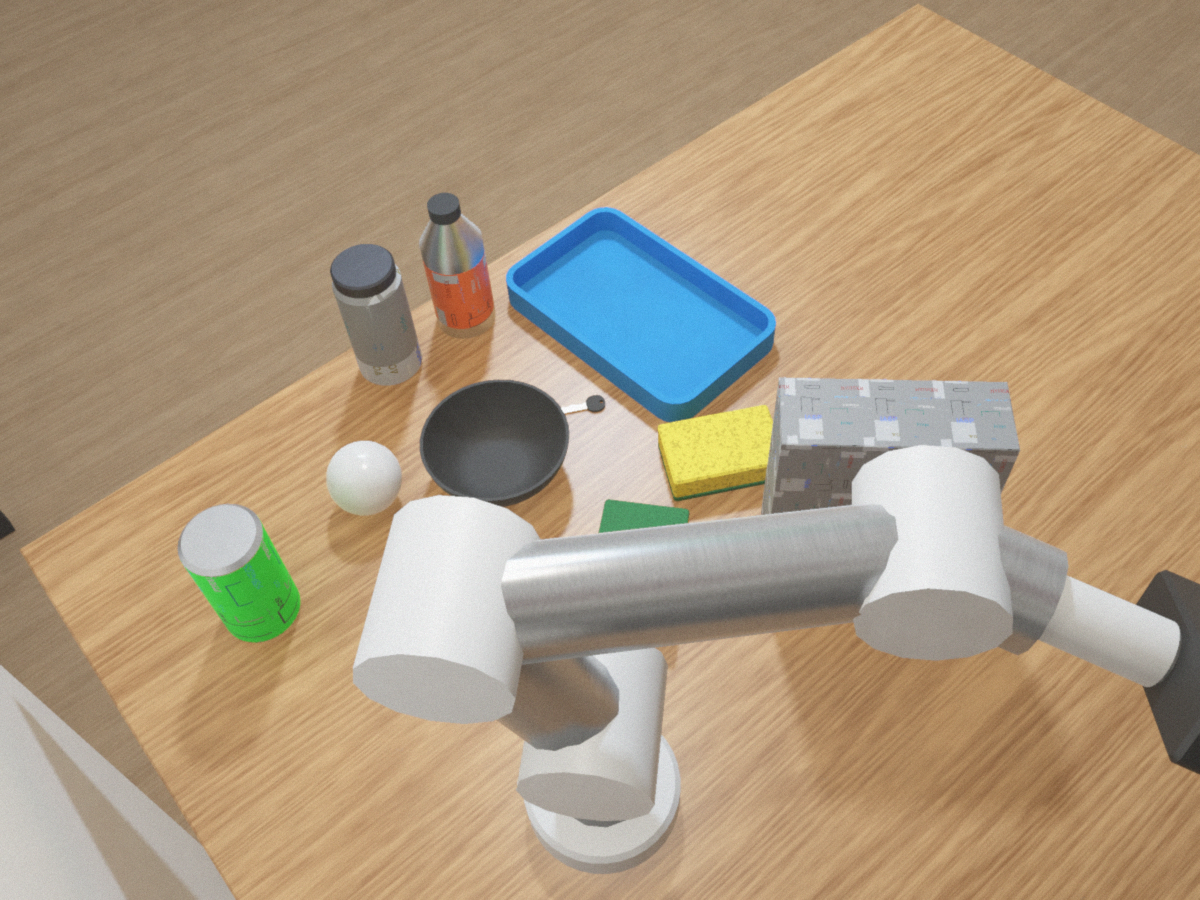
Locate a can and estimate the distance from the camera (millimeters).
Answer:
[239, 572], 864 millimeters

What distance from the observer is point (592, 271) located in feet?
3.90

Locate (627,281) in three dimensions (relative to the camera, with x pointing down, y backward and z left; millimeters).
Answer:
(-176, -1176, -29)

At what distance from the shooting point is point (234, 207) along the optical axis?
2669 millimetres

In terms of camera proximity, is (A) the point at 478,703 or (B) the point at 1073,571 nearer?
(A) the point at 478,703

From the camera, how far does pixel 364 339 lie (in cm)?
105.1

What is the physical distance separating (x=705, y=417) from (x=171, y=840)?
0.87 metres

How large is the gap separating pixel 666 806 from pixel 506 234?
192.5cm

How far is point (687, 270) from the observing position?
1162 millimetres

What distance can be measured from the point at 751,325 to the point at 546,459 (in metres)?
0.26

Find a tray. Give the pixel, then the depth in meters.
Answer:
[641,313], 1.149 meters

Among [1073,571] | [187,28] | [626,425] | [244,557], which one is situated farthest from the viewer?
[187,28]

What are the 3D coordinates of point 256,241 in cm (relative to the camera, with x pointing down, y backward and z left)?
(-48.2, -259.7, 79.3)

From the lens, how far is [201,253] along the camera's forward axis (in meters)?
2.58

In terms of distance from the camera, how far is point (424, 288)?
2.48 m

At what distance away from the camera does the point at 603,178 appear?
267.0 cm

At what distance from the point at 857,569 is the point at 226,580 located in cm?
49.0

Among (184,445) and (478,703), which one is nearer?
(478,703)

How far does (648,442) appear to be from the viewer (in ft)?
3.47
